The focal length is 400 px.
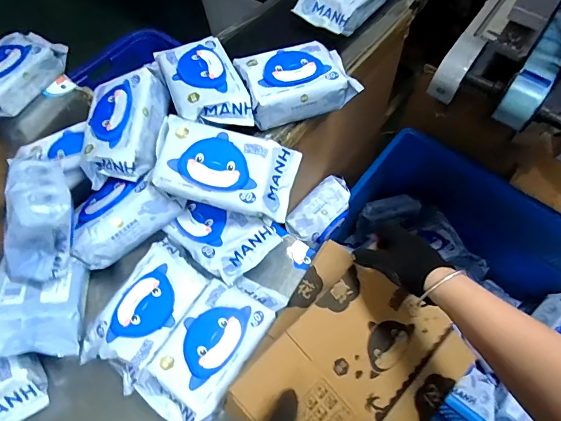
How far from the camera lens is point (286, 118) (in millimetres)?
670

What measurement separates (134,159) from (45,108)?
449 millimetres

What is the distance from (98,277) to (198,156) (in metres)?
0.294

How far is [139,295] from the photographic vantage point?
0.567 metres

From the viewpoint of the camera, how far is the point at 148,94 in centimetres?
63.6

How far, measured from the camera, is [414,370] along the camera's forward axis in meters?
0.543

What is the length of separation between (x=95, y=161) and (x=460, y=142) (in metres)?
1.106

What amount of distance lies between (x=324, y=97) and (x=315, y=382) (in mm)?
433

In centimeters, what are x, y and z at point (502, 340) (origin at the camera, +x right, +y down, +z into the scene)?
(22.1, 13.0, 40.0)

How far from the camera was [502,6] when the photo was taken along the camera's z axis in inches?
28.43

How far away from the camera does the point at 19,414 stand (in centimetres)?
54.4

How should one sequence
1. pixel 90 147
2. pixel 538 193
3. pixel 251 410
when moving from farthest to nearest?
pixel 538 193, pixel 90 147, pixel 251 410

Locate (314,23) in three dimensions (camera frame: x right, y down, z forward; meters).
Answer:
(0.069, -0.376, 0.806)

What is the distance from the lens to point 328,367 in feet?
1.680

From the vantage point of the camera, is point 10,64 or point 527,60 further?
point 10,64

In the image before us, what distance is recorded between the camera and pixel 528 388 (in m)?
0.384

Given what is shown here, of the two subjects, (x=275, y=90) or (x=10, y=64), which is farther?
(x=10, y=64)

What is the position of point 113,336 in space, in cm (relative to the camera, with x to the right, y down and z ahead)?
(-22.9, 17.2, 55.0)

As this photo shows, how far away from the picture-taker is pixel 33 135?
890 mm

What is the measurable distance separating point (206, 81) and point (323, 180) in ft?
1.448

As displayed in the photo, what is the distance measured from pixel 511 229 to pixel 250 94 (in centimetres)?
100.5

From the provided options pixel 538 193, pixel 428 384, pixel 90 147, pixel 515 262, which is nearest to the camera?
pixel 428 384

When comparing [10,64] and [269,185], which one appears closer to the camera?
[269,185]
